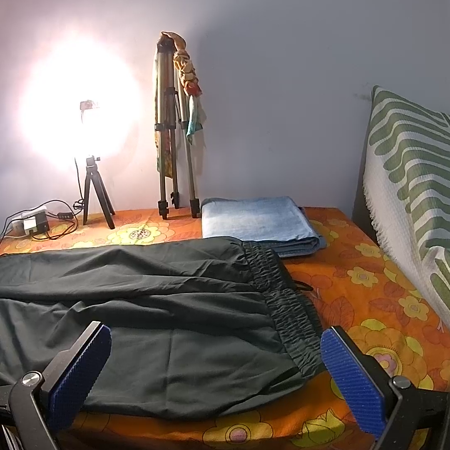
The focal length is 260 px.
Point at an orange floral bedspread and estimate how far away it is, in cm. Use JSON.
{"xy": [294, 440], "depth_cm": 20.5}
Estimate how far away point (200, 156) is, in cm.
68.3
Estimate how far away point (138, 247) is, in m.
0.484
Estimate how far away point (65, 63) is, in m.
0.496
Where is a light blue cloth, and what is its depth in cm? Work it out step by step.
Location: (273, 222)
Endpoints: (202, 228), (311, 226)
Span in the image = √((311 − 202)² + (228 − 226)²) = 109 px
Real span ≈ 23.3 cm
Distance = focal length × real span ÷ span in the image = 260 × 23.3 ÷ 109 = 55.6 cm
